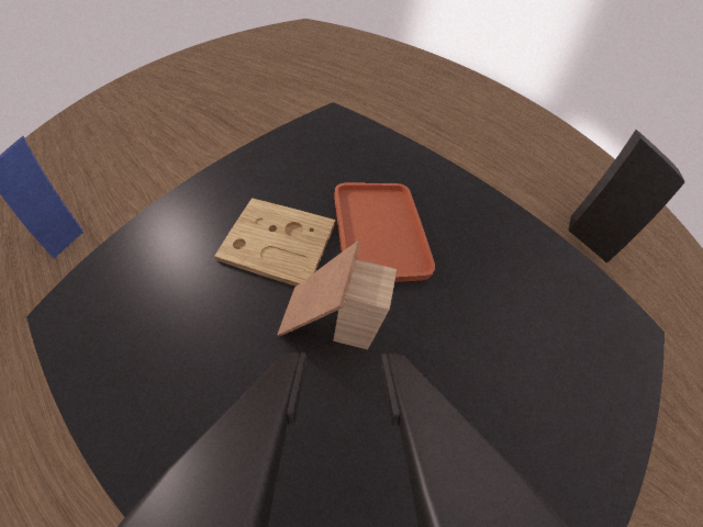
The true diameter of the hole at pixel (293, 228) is 3.4 cm.
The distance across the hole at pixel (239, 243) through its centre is 2.4 cm.
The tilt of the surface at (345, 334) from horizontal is 90 deg.
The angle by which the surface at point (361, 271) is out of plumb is 90 deg.
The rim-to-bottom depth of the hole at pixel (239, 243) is 1.1 cm.
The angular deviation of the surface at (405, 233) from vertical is 90 deg.
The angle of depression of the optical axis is 56 deg.
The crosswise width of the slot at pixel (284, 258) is 3.3 cm.
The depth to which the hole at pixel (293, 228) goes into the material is 1.0 cm.
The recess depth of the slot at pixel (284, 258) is 0.3 cm.
